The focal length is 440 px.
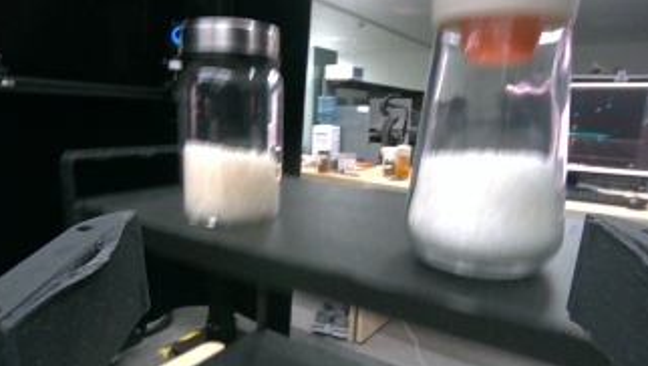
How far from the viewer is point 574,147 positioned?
5.827 ft

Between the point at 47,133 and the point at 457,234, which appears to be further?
the point at 47,133

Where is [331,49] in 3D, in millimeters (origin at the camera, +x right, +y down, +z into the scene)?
(86, -1696, 5596)

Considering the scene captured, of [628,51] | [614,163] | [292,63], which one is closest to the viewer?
[292,63]

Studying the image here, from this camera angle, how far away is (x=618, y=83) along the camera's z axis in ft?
5.470

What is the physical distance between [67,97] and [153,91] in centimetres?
26.6

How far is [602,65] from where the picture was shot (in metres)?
5.193

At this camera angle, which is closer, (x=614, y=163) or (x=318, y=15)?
(x=614, y=163)

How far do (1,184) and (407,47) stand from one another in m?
4.977

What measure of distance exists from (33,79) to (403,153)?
1.367 meters

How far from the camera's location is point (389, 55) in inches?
217.08

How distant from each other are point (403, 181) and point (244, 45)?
167.4 cm

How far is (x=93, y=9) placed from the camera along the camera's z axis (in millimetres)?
1252

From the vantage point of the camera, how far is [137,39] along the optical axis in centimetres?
138.3

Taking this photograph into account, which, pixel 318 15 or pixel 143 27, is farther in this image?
pixel 318 15

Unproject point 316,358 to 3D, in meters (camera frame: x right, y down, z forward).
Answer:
(-0.006, 0.158, 0.389)

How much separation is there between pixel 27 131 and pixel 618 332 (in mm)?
1374

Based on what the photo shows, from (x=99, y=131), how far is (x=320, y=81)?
174.43 inches

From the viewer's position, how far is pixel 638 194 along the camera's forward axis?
1.670 m

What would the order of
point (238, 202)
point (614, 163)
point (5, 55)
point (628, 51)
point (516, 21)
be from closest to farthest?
1. point (516, 21)
2. point (238, 202)
3. point (5, 55)
4. point (614, 163)
5. point (628, 51)

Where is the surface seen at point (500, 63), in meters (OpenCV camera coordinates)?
(0.068, -0.046, 0.170)

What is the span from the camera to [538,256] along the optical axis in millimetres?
175

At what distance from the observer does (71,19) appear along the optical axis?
3.945ft
